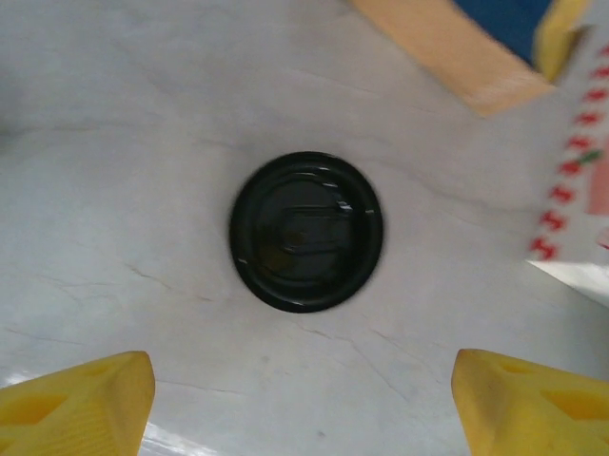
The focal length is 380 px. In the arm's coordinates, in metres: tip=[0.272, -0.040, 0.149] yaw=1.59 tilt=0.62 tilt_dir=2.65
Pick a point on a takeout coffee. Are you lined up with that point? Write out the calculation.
Takeout coffee: pixel (306, 231)
Where the gripper would land if lowered straight down: (225, 307)
Gap right in the image ≈ 0.047 m
Gap up in the image ≈ 0.044 m
Image right, in the arm's axes = (cos(yaw), sin(yaw)) = (cos(1.59), sin(1.59)) = (-0.019, 1.000)
Image up, in the arm's axes = (-sin(yaw), cos(yaw)) = (-1.000, -0.019)
Move = gap right × image right + gap up × image up = 0.047 × (-0.019, 1.000) + 0.044 × (-1.000, -0.019) = (-0.045, 0.046) m
Goal = tip + move = (0.272, -0.040) + (-0.045, 0.046) = (0.227, 0.006) m
Distance to move = √((-0.045)² + 0.046²) = 0.064 m
Lined up (within 0.02 m)? 0.064 ≥ 0.02, so no
